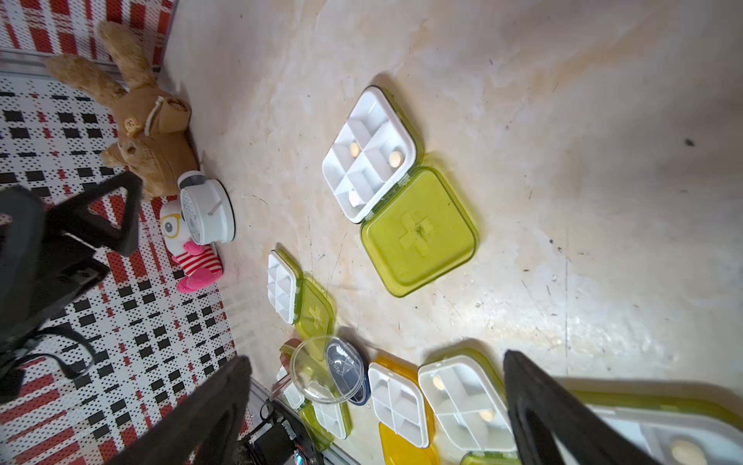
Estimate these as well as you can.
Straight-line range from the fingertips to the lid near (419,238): 12.6 cm.
